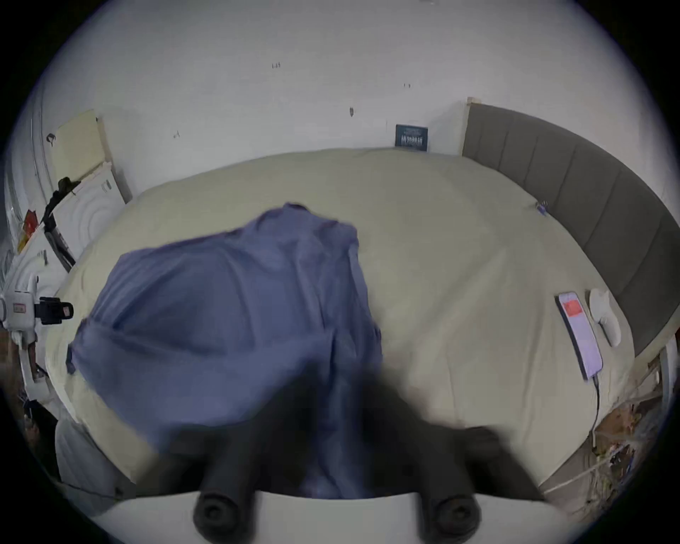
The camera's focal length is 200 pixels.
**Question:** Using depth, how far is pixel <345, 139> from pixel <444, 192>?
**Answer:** approximately 66.5 centimetres

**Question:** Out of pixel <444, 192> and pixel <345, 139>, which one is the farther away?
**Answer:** pixel <345, 139>

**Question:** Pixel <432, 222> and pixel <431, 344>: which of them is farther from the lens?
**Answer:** pixel <432, 222>

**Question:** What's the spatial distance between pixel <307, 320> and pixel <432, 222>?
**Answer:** approximately 29.7 centimetres

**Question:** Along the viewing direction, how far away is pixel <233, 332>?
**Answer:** approximately 18.3 centimetres

